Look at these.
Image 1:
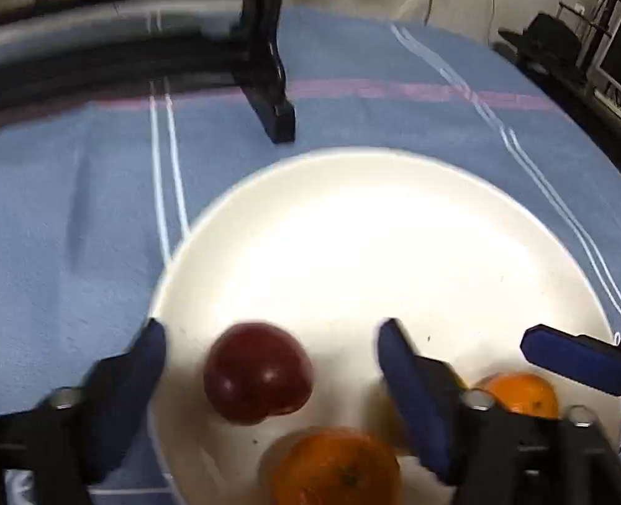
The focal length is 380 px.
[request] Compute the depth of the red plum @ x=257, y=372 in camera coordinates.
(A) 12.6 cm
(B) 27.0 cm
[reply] (A)
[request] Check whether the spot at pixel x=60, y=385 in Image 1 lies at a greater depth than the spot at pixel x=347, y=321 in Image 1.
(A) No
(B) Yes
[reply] (A)
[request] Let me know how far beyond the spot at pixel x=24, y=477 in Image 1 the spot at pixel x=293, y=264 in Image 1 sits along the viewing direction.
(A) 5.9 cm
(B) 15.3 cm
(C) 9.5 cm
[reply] (C)
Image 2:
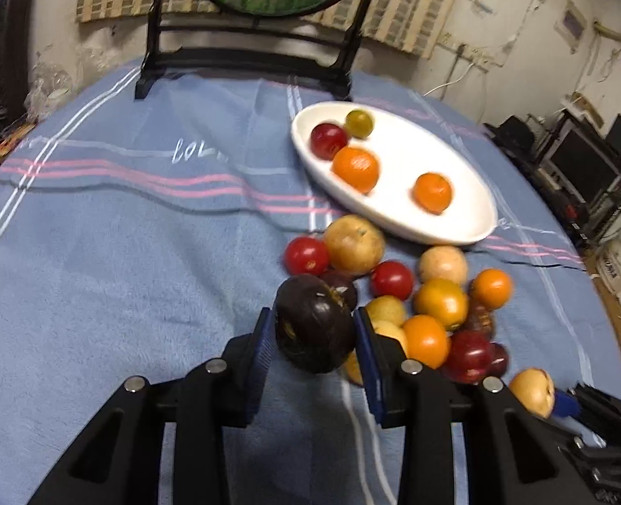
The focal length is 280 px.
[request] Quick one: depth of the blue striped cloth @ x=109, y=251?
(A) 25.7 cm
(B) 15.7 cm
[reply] (B)
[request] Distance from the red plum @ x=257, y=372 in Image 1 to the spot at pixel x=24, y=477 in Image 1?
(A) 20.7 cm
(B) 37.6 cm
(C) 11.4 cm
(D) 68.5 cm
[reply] (C)
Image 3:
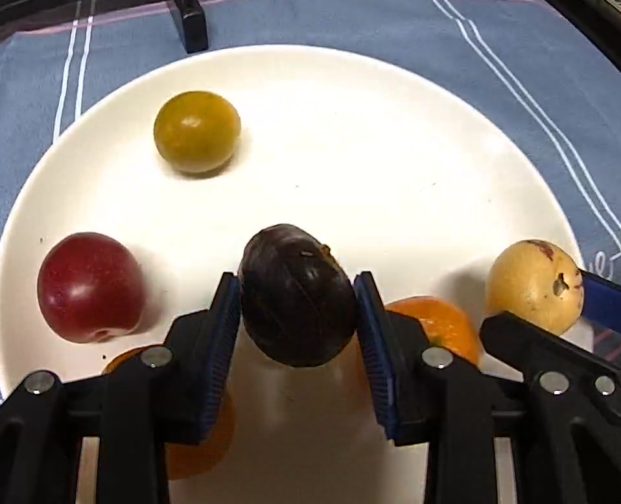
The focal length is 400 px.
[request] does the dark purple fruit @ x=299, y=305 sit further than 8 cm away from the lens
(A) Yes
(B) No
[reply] (A)
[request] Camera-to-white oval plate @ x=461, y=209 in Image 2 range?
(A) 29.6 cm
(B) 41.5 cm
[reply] (A)
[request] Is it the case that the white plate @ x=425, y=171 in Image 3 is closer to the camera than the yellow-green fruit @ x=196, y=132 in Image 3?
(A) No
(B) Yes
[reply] (A)
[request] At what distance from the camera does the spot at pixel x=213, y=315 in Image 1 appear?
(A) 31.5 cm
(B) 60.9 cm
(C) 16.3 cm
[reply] (C)
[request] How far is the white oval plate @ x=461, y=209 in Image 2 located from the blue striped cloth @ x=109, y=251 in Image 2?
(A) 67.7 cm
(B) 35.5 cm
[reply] (B)
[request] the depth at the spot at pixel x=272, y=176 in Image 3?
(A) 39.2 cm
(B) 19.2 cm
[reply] (B)
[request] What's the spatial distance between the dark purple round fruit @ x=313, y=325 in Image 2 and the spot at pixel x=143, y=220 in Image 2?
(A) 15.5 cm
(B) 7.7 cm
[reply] (A)
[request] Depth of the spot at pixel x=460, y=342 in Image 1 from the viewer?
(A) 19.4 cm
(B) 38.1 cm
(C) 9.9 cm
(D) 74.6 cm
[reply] (A)
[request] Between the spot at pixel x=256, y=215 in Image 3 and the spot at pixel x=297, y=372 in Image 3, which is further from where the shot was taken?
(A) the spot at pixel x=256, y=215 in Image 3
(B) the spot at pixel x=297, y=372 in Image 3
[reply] (A)
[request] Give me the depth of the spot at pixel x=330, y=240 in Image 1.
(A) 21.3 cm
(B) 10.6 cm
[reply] (A)
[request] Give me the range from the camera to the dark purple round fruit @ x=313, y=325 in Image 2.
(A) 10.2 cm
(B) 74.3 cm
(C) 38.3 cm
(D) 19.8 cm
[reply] (A)
